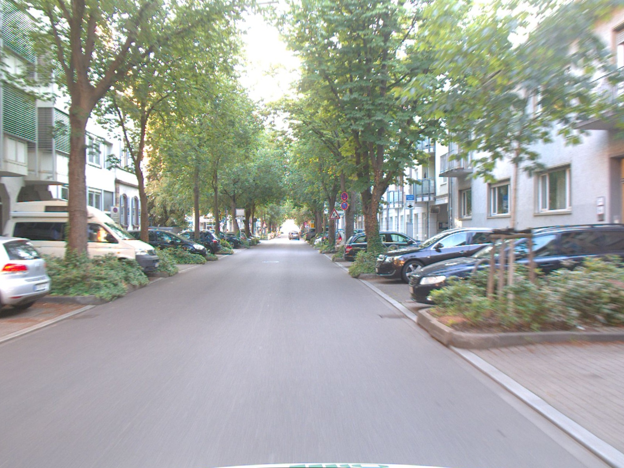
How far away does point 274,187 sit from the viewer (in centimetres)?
6833

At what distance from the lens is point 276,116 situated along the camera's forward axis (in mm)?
32058

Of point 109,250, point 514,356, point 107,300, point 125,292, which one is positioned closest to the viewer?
point 514,356

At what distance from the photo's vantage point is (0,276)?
1152cm

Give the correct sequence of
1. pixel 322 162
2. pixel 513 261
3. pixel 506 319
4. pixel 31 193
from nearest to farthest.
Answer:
1. pixel 506 319
2. pixel 513 261
3. pixel 31 193
4. pixel 322 162

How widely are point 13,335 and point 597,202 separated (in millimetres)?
15792

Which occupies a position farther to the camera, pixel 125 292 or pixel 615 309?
pixel 125 292

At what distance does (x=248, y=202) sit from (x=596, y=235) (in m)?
62.2

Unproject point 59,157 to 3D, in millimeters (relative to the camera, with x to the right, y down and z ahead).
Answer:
(-10744, -3086, 26618)

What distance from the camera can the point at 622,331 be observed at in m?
8.27

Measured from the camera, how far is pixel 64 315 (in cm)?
1228

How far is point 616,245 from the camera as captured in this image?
11.8 meters

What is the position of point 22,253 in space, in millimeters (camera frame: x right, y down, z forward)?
(-5556, 350, 12046)

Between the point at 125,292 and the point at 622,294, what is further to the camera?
the point at 125,292

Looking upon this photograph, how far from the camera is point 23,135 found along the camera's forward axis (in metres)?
22.7

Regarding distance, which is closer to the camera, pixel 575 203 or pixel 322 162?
pixel 575 203

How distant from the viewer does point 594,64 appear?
9.62 m

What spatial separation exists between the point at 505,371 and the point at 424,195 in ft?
109

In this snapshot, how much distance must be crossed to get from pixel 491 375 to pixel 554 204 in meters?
16.5

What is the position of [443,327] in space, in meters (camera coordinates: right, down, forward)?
(1.89, 1.29, 9.12)

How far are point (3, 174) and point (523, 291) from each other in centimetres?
2003

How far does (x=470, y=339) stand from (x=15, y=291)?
8260 millimetres

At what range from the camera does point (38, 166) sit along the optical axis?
24.1 metres
